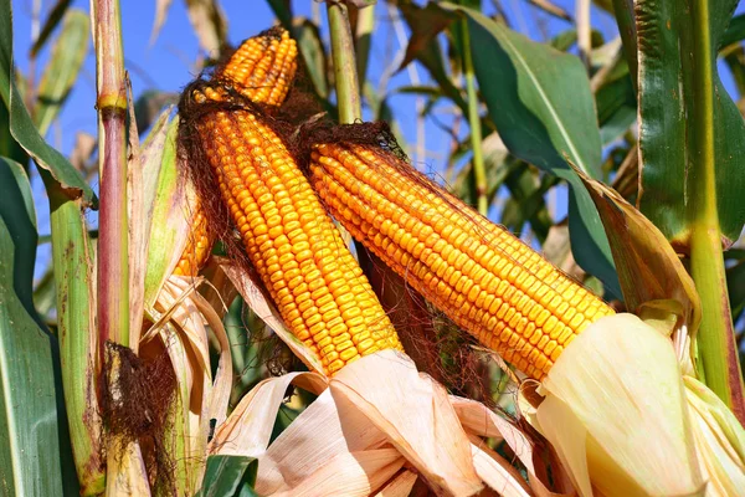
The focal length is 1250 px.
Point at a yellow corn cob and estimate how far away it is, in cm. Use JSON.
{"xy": [455, 256], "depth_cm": 64.4}
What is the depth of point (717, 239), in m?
0.646
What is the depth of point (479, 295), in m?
0.638
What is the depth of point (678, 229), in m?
0.651
